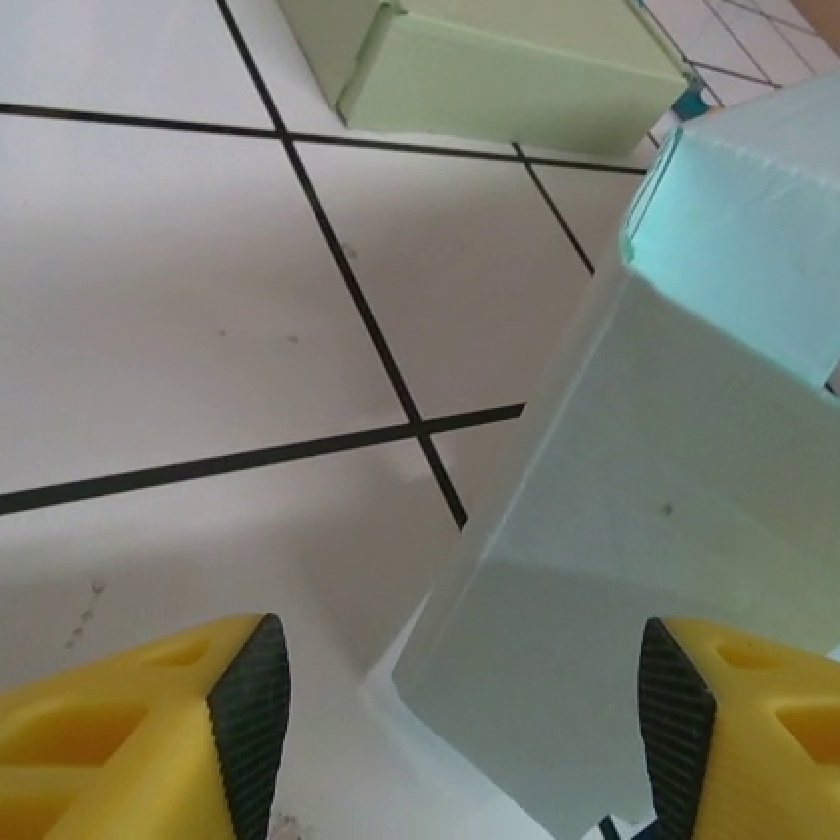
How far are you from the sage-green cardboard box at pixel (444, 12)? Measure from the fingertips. 20 cm
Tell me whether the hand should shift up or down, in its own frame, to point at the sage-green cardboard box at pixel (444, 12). up
